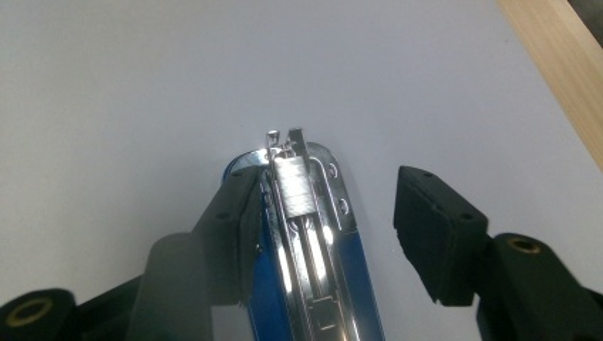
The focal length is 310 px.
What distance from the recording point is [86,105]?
160 mm

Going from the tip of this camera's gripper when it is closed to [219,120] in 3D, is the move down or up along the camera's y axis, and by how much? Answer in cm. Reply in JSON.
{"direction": "up", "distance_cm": 3.3}

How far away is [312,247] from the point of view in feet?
0.386

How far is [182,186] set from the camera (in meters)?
0.151

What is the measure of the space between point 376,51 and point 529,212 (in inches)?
5.06

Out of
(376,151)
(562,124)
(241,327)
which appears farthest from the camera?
(562,124)

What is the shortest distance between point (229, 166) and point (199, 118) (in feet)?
0.134

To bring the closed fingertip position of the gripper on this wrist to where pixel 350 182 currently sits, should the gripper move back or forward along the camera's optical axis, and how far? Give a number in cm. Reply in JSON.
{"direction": "forward", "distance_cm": 5.0}

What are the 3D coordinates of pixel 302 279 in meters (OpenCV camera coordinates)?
(0.000, 0.041, 0.114)

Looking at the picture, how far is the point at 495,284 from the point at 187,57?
179mm

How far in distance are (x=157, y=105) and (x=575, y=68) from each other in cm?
30.6

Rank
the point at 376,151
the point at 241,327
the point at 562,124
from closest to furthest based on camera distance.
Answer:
the point at 241,327 → the point at 376,151 → the point at 562,124

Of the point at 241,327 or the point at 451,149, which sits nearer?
the point at 241,327

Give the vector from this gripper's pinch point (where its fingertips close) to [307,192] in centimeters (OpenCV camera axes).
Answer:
(-0.6, 0.2, 1.0)

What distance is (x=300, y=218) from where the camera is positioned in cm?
12.1

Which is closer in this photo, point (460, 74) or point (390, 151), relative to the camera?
point (390, 151)

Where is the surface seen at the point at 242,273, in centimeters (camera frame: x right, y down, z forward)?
(-1.4, 2.5, 7.5)

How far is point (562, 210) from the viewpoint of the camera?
17.1 cm

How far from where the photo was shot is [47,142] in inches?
5.93

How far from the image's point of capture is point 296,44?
0.190m

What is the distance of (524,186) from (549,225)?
0.077 ft

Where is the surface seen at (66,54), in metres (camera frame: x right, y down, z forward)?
(-0.129, -0.064, 0.169)

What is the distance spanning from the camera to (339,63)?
18.9 centimetres

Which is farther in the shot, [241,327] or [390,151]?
[390,151]

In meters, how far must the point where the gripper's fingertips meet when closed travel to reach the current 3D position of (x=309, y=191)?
0.012

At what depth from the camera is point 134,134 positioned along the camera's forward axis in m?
0.157

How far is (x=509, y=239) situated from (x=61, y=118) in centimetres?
19.4
